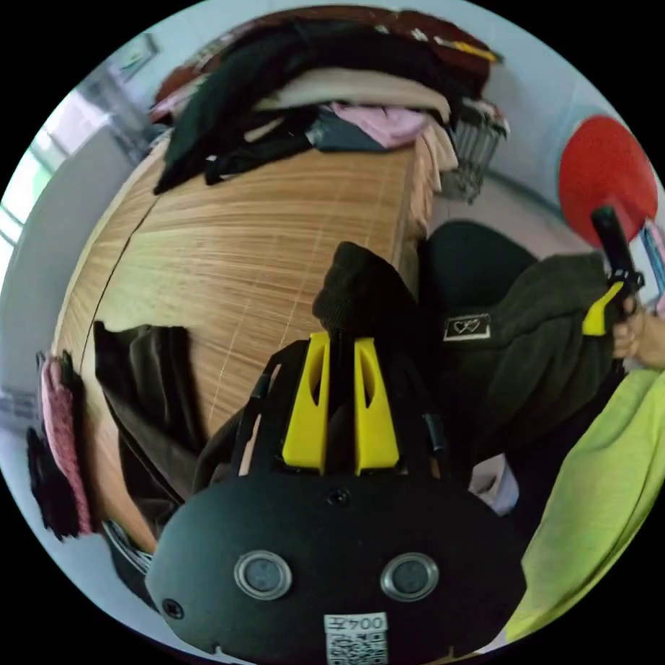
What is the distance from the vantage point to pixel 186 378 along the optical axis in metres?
0.28

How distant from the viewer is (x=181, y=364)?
0.28 metres

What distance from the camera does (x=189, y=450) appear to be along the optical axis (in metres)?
0.25

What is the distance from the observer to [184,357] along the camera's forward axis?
11.39 inches

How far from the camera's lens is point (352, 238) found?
0.949ft

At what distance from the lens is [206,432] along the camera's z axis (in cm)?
25.7
